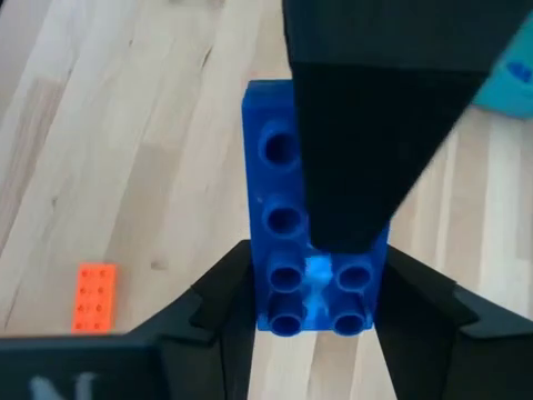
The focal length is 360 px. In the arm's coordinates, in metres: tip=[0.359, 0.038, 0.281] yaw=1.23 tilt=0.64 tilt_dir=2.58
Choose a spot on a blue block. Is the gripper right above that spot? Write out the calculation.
Blue block: at (315, 285)
Spot straight below the gripper: (306, 261)
Error right in the image: about -0.003 m
Error up in the image: about -0.007 m
Image right, in the arm's axes = (cos(yaw), sin(yaw)) = (cos(1.23), sin(1.23)) = (0.334, 0.942)
Image up, in the arm's axes = (-sin(yaw), cos(yaw)) = (-0.942, 0.334)
Move = error right * image right + error up * image up = -0.003 * (0.334, 0.942) + (-0.007) * (-0.942, 0.334) = (0.006, -0.005) m
New position = tip + move = (0.359, 0.038) + (0.006, -0.005) = (0.365, 0.033) m
Length of the move = sqrt(0.006^2 + (-0.005)^2) = 0.008 m
Lined up (within 0.02 m)? 0.008 < 0.02, so yes
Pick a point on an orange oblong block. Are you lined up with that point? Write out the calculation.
Orange oblong block: at (93, 305)
Spot straight below the gripper: (306, 261)
Error right in the image: about -0.139 m
Error up in the image: about -0.016 m
Image right, in the arm's axes = (cos(yaw), sin(yaw)) = (cos(1.23), sin(1.23)) = (0.334, 0.942)
Image up, in the arm's axes = (-sin(yaw), cos(yaw)) = (-0.942, 0.334)
Move = error right * image right + error up * image up = -0.139 * (0.334, 0.942) + (-0.016) * (-0.942, 0.334) = (-0.031, -0.136) m
New position = tip + move = (0.359, 0.038) + (-0.031, -0.136) = (0.328, -0.098) m
Length of the move = sqrt((-0.031)^2 + (-0.136)^2) = 0.139 m
Lined up (within 0.02 m)? 0.139 >= 0.02, so no
